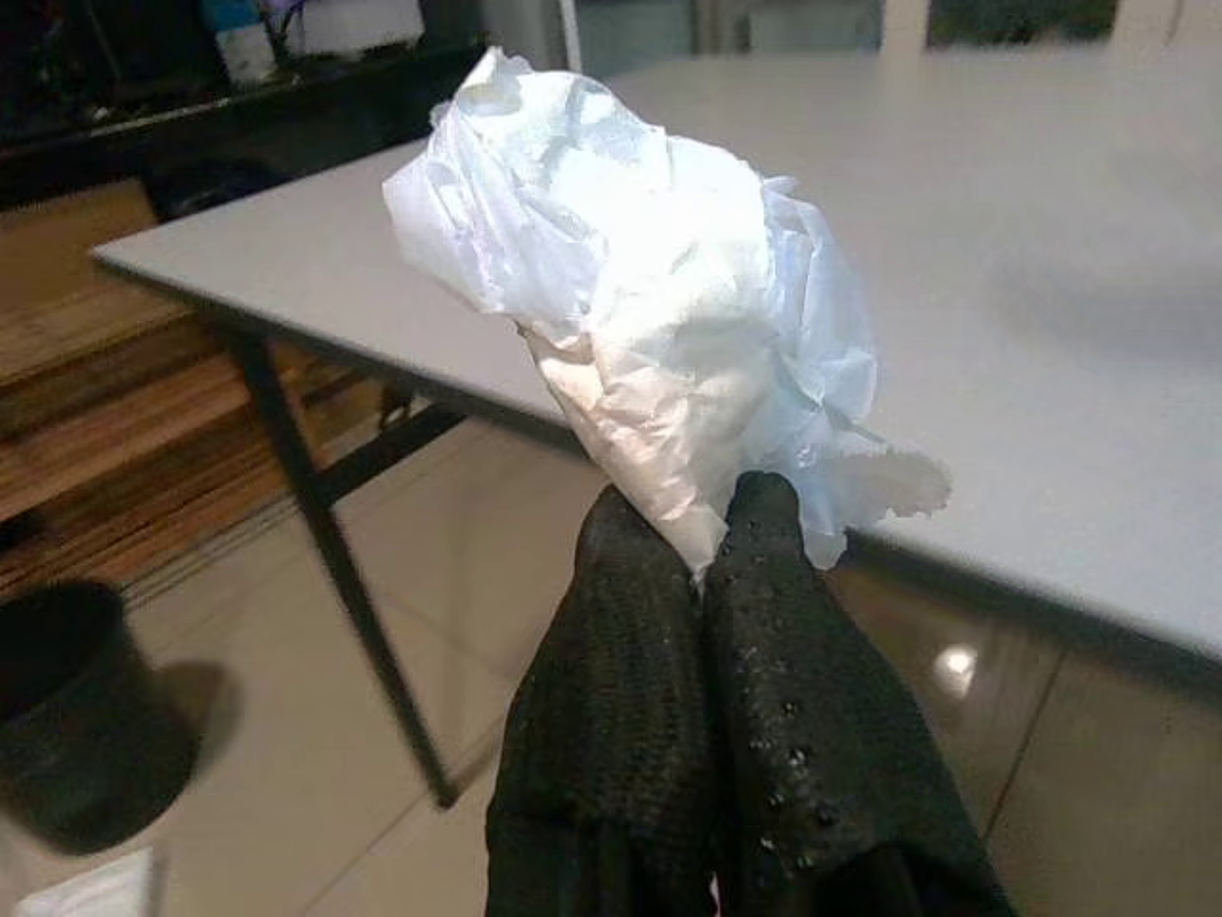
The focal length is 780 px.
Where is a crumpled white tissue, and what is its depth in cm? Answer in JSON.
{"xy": [650, 323], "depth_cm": 8.3}
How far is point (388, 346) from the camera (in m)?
0.315
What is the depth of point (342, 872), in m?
0.867
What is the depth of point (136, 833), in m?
0.937
